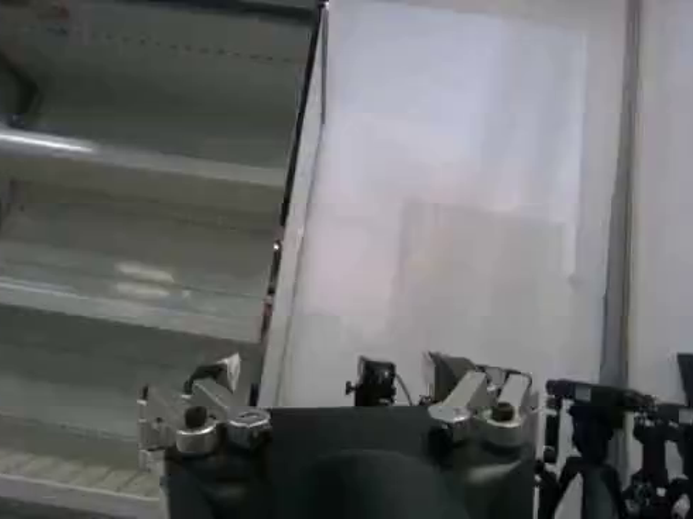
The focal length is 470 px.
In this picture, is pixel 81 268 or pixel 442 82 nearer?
pixel 81 268

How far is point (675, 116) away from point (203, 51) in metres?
1.664

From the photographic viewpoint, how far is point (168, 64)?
1.284 m

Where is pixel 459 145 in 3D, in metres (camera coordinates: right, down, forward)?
(0.396, -0.400, 1.680)

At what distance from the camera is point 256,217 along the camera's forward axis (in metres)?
1.348

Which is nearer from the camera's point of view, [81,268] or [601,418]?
[601,418]

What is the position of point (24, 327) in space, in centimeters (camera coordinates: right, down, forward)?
(-91.5, 19.4, 126.9)

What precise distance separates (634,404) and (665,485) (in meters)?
0.206

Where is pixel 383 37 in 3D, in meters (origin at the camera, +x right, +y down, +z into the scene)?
(0.132, -0.817, 1.739)

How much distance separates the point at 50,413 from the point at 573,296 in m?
1.671

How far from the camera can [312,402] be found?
142.6 centimetres

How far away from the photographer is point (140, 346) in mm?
1279

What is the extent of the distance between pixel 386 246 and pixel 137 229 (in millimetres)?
786

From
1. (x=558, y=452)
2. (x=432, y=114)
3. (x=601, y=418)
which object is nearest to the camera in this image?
(x=601, y=418)

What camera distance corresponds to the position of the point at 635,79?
174.3cm

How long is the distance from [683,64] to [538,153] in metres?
0.671

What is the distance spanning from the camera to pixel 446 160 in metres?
1.666

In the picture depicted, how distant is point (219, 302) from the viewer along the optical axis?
133.1cm

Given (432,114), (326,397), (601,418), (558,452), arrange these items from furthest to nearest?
1. (432,114)
2. (326,397)
3. (558,452)
4. (601,418)

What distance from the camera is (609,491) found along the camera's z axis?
1065 mm

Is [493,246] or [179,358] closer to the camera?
[179,358]

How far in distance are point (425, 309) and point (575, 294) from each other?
1.733ft

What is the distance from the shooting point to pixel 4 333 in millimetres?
1263
